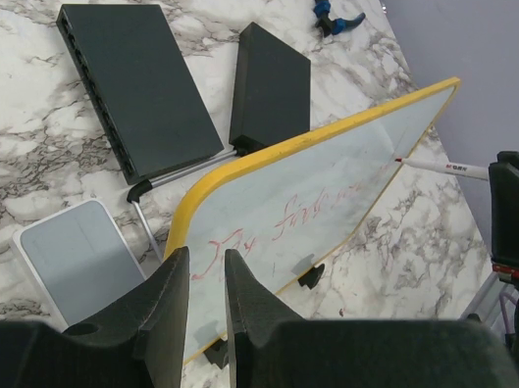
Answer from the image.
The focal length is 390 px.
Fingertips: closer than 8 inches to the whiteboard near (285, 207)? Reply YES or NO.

YES.

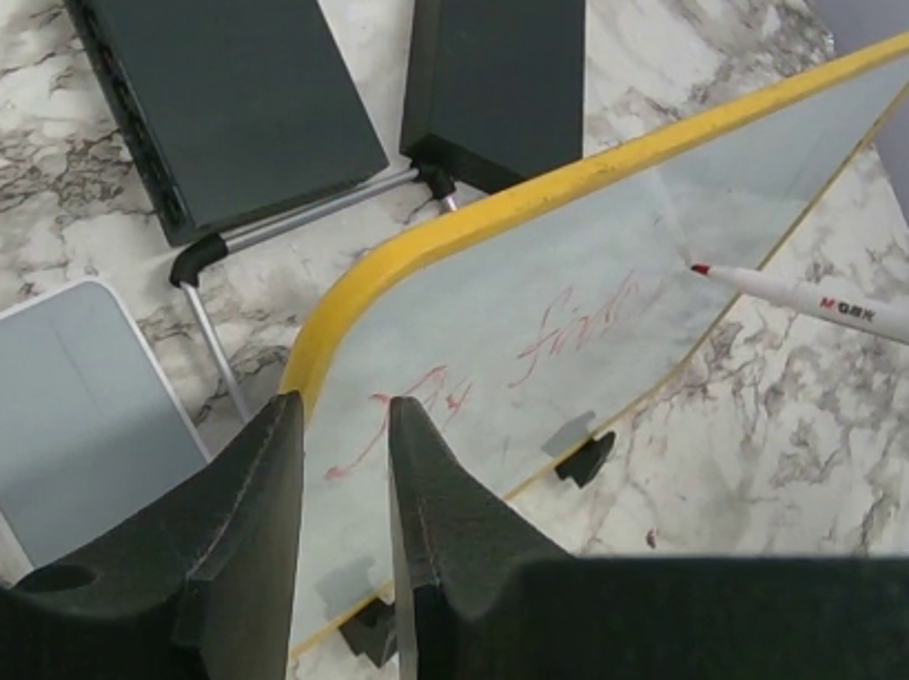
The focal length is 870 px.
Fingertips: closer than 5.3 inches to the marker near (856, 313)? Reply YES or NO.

NO.

